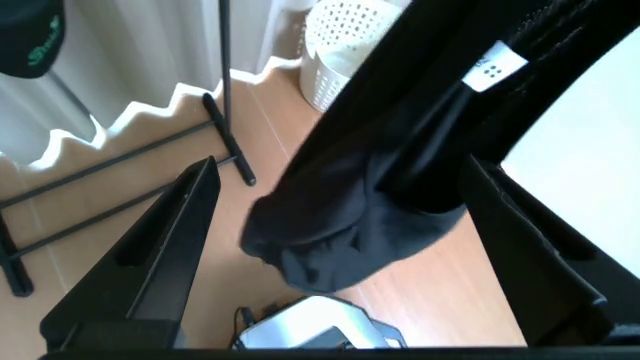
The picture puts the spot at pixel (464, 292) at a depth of 1.27m.
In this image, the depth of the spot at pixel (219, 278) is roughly 1.09m.
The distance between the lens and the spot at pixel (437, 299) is 1.24m.
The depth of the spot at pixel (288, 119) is 1.33m.
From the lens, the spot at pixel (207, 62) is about 1.06m away.
